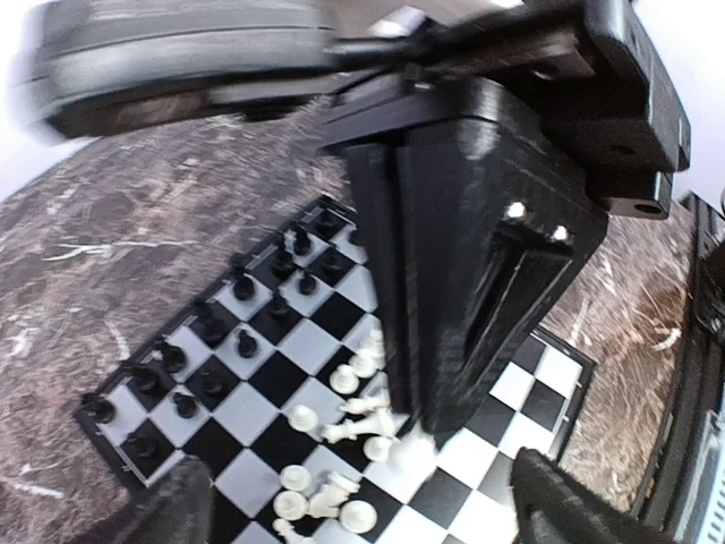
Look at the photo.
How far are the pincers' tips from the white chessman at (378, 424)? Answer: 13.0 centimeters
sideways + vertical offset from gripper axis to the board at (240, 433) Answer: left: 7.2 centimeters; down: 9.3 centimeters
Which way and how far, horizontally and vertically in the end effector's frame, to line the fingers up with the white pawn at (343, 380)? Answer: left: 0.9 centimeters; down: 7.3 centimeters
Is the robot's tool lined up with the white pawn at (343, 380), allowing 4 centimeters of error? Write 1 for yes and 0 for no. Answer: 0
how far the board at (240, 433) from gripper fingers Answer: 15.3 centimeters
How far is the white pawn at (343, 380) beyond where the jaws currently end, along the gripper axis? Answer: 13.1 centimeters
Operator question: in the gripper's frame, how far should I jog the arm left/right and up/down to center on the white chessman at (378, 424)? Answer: right: 1.2 centimeters; down: 8.2 centimeters
